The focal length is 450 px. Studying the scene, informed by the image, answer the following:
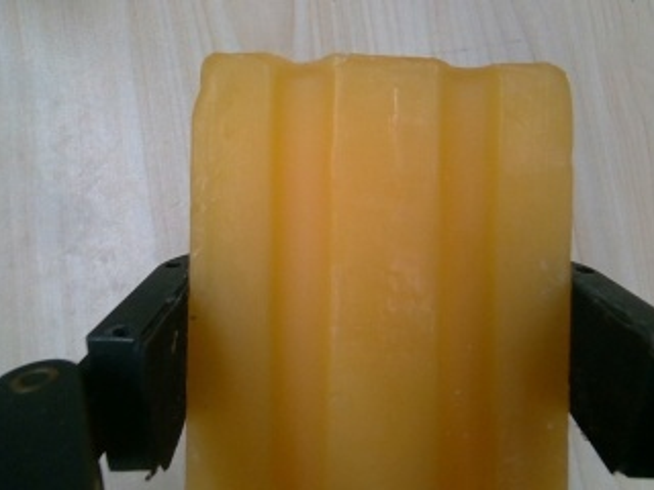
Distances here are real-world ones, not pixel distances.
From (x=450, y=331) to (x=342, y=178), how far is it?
3.1cm

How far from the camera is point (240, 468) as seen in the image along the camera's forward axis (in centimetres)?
7.5

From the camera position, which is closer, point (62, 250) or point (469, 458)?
point (469, 458)

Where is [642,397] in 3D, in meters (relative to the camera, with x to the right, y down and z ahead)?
(0.046, 0.022, 0.065)

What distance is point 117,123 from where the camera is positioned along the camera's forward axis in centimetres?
19.0

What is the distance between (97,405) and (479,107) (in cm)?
7.7

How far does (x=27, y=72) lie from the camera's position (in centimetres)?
18.9

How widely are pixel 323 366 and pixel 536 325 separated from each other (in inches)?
1.43

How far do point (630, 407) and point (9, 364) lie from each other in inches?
8.19

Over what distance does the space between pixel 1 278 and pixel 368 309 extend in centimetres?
17.7

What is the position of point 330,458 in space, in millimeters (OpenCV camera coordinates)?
(1, 35, 72)

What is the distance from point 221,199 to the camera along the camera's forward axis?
0.246 ft

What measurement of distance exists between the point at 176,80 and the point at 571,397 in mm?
186

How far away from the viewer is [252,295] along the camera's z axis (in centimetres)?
7.5

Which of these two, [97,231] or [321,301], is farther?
[97,231]

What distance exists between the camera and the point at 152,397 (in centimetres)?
6.6

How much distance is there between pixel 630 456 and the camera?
2.67 inches

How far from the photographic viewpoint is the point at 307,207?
74mm

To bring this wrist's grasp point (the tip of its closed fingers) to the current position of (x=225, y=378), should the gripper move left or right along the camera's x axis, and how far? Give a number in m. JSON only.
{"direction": "left", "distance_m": 0.026}

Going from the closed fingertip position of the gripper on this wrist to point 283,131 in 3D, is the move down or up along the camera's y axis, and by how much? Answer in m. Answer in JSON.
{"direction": "up", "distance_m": 0.026}

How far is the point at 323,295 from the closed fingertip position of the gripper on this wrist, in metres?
0.041

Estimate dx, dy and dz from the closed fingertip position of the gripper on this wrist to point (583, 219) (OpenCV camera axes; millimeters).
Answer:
(108, -18, 89)

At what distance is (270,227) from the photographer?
75 millimetres

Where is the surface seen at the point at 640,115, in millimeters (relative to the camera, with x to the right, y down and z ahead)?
(148, -61, 208)
